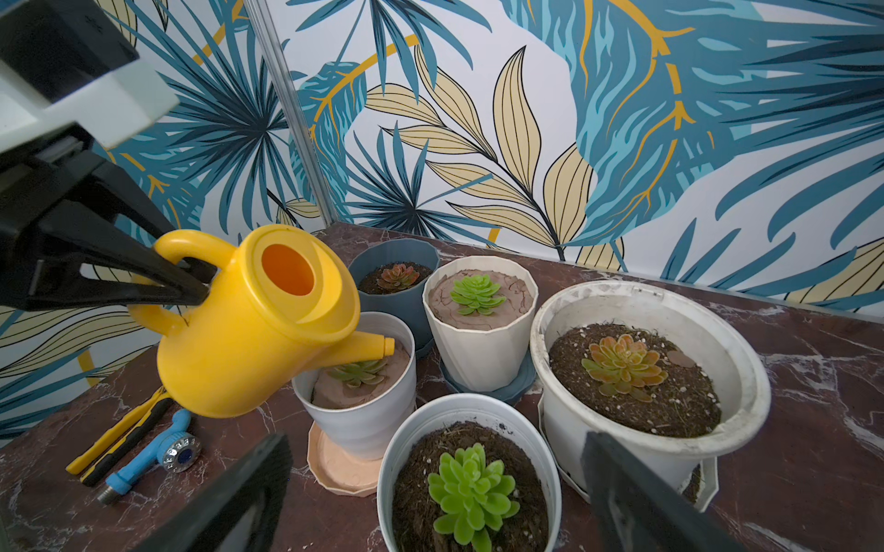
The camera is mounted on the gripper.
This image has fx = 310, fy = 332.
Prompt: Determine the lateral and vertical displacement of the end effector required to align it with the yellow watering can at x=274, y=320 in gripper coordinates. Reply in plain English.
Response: The sideways and vertical offset from the gripper's axis to the yellow watering can at x=274, y=320 is 9.8 cm left and 2.1 cm down.

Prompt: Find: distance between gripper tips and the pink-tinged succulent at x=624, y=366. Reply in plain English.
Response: Close to 24.9 cm.

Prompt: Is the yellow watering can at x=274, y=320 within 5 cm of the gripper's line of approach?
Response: No

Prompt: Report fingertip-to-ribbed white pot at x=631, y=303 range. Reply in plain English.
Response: roughly 30.7 cm

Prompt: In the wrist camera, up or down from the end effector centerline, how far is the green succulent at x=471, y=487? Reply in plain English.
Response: Should be 13.3 cm down.

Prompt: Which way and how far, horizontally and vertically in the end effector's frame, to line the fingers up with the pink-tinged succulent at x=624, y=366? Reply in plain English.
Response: Move the gripper 16.7 cm right and 10.6 cm down.

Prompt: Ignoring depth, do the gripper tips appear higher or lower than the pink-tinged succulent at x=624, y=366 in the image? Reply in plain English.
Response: In the image, the gripper tips appear lower than the pink-tinged succulent at x=624, y=366.

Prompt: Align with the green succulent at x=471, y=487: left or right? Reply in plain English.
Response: Right, that's it.

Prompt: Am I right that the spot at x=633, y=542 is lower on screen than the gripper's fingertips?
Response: Yes.

